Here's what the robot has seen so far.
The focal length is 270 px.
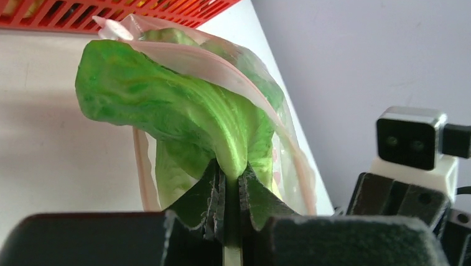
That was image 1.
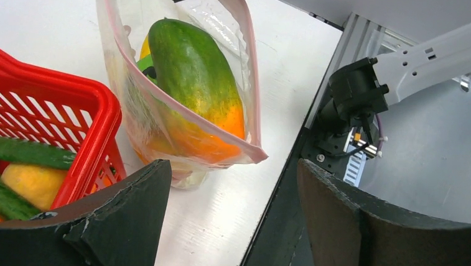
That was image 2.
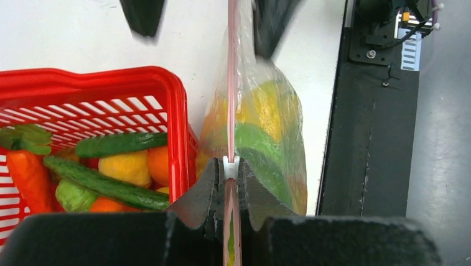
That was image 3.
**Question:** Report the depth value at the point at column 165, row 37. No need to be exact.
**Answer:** 484 millimeters

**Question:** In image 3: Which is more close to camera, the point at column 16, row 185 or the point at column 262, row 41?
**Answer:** the point at column 262, row 41

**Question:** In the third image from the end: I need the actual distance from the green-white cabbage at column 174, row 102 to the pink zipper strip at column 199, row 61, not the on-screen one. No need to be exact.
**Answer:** 23 millimeters

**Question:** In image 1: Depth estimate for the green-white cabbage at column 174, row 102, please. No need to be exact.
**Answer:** 122 millimeters

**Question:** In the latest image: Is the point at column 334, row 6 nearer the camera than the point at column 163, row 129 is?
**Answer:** no

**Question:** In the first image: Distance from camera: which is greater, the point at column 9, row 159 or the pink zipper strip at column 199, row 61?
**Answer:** the point at column 9, row 159

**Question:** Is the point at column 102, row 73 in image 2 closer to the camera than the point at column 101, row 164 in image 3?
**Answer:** no

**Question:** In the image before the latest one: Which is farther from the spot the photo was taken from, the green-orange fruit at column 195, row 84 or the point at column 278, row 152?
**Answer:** the point at column 278, row 152

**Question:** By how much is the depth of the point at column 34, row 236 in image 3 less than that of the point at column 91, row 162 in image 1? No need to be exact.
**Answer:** 210 millimeters

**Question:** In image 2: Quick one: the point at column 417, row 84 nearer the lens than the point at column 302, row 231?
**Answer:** yes

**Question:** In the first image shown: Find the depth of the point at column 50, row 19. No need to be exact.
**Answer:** 229 millimeters

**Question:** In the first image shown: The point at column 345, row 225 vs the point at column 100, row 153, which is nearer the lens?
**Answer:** the point at column 345, row 225

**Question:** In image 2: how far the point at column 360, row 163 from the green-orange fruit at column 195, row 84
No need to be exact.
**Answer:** 402 millimeters

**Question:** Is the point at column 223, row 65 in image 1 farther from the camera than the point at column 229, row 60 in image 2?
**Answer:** no

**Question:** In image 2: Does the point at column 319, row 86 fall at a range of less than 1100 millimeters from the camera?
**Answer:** yes

